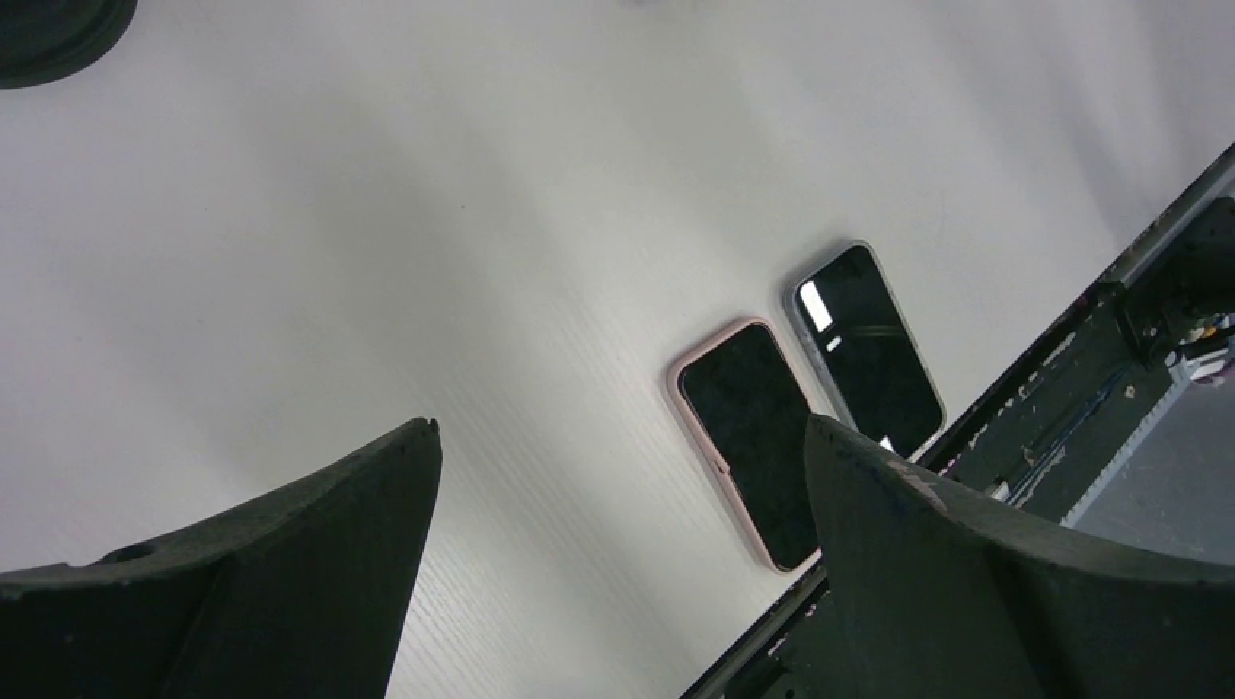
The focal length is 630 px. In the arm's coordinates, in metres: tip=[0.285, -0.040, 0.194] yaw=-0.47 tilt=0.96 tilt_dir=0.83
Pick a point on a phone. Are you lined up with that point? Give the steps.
Phone: pixel (842, 309)
Going straight down, the gripper lands at: (496, 398)
Gap right in the image ≈ 0.219 m
Gap up in the image ≈ 0.051 m
Image right, in the arm's axes = (cos(yaw), sin(yaw)) = (cos(-0.47), sin(-0.47)) = (0.892, -0.453)
Image up, in the arm's axes = (-sin(yaw), cos(yaw)) = (0.453, 0.892)
Move = gap right × image right + gap up × image up = 0.219 × (0.892, -0.453) + 0.051 × (0.453, 0.892) = (0.218, -0.054) m
Goal = tip + move = (0.285, -0.040) + (0.218, -0.054) = (0.503, -0.094) m
Length of the move = √(0.218² + (-0.054)²) = 0.225 m
Lined up (within 0.02 m)? 0.225 ≥ 0.02, so no
